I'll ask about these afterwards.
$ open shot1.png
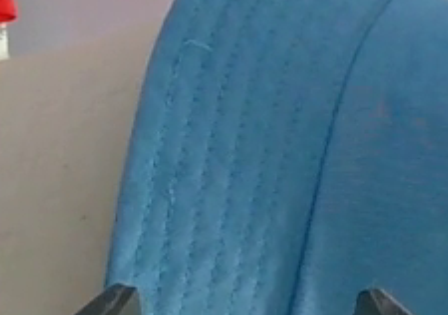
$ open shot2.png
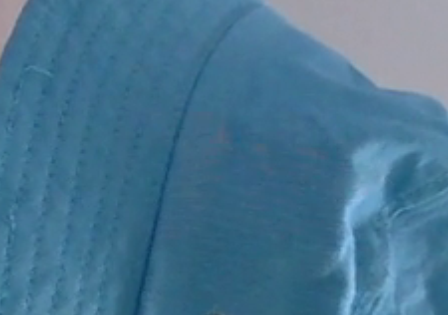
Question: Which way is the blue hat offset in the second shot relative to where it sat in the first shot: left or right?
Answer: left

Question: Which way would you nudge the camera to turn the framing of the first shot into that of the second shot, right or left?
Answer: right

